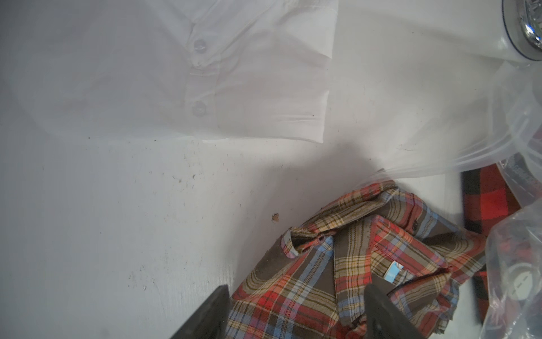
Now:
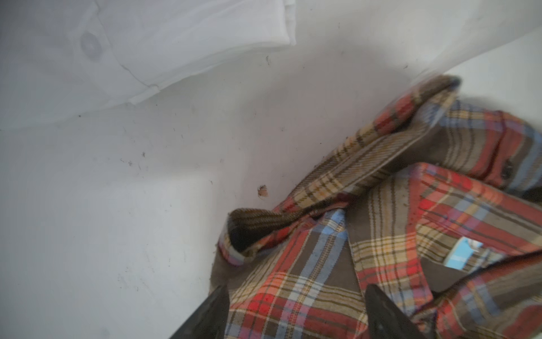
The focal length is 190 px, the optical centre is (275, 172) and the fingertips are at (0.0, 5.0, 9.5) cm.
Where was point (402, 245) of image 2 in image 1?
[363, 262]
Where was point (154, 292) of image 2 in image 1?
[162, 293]
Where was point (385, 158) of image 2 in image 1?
[365, 212]
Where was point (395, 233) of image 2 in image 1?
[360, 254]
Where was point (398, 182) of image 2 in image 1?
[365, 223]
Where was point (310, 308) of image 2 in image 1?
[300, 305]
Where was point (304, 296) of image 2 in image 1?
[298, 296]
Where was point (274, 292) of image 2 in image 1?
[278, 291]
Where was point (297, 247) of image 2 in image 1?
[302, 258]
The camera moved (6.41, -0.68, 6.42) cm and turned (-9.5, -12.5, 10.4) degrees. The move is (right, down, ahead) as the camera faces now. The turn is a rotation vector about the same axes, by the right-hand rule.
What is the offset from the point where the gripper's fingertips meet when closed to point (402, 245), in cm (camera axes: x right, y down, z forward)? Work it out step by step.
Same point in image 1: (363, 262)
Lens distortion: small, but non-square pixels can throw off triangulation
Estimated depth ≈ 11.8 cm
Right of the camera ≈ 7.9 cm
Down from the camera ≈ 4.2 cm
Offset = (right, down, depth) − fingertips = (7.9, 4.2, 11.8) − (0.0, 5.0, 9.5) = (7.9, -0.8, 2.3) cm
Would closing now pinch that exact spot? no
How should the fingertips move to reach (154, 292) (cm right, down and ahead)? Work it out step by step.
Same point in image 1: (162, 293)
Lens distortion: small
With the camera's turn undone = (162, 293) rotated by (9.5, 12.5, -10.4) degrees = (236, 257)
Shift in x = 236 − 154 = 82 px
Pixels from centre = 236 − 275 = -39 px
Depth = (focal length × move right − pixels from centre × move ahead) ÷ shift = (190 × 6.41 − (-39) × 6.42) ÷ 82 = (1217.9 − (-250.38)) ÷ 82 = 1468.28 ÷ 82 = 17.9 cm
Right of the camera ≈ -11.5 cm
Down from the camera ≈ 10.6 cm
Offset = (right, down, depth) − fingertips = (-11.5, 10.6, 17.9) − (0.0, 5.0, 9.5) = (-11.5, 5.6, 8.4) cm
Would closing now pinch that exact spot? no
